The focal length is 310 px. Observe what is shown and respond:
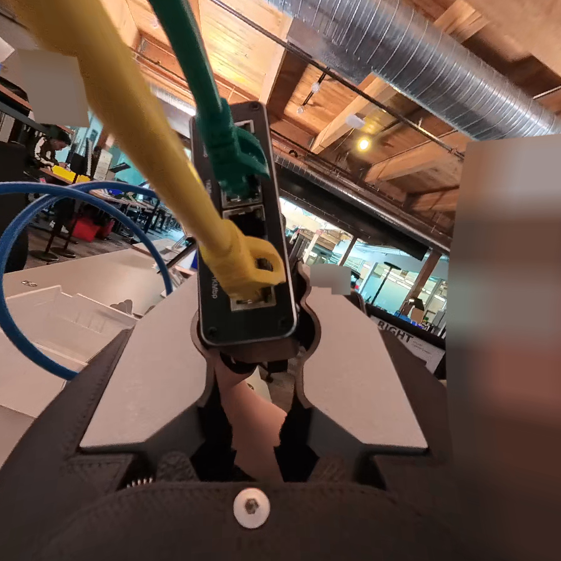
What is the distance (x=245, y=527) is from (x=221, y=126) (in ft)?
0.271

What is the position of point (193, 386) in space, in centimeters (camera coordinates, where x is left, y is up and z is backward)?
(2.2, -2.6, -7.3)

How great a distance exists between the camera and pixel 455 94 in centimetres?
239.2

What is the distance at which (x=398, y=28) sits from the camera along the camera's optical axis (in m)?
2.146

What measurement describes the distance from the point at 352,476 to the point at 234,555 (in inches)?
1.24

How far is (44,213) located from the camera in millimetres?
4287

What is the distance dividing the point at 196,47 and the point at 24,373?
450mm

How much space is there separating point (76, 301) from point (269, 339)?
0.583 m

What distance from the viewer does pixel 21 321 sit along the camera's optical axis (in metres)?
0.465

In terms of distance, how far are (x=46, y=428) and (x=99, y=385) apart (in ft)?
0.044

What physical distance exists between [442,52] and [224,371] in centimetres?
277.1

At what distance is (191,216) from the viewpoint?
0.206ft

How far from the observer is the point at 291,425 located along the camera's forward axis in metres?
0.390

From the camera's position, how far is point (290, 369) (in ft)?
10.735

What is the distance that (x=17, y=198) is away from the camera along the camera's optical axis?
3.326 ft

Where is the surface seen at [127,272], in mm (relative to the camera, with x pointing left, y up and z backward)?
(682, 29, -1322)

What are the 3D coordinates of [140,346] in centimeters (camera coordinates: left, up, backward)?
(4.0, -1.9, -8.4)

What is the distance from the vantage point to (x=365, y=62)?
243.0 centimetres
